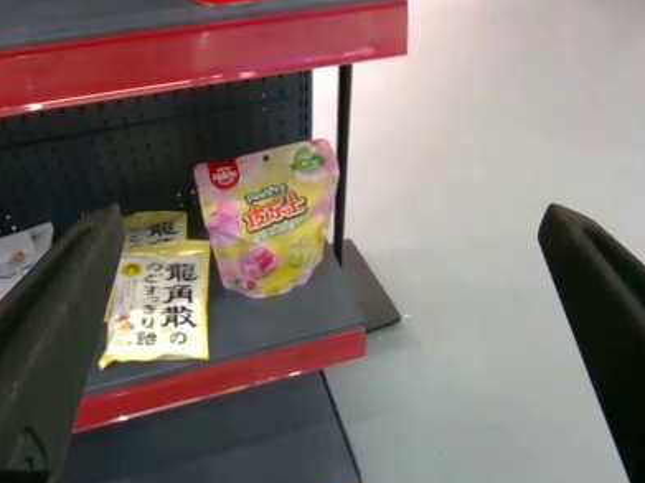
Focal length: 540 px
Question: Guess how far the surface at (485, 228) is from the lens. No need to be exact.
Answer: It's about 176 cm away.

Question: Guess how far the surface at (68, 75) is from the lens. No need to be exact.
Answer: It's about 36 cm away.

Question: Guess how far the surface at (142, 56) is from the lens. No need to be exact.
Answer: It's about 37 cm away.

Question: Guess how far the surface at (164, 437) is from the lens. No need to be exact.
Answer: It's about 104 cm away.

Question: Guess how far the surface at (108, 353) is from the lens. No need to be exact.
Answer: It's about 65 cm away.

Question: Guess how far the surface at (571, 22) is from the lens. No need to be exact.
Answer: It's about 282 cm away.

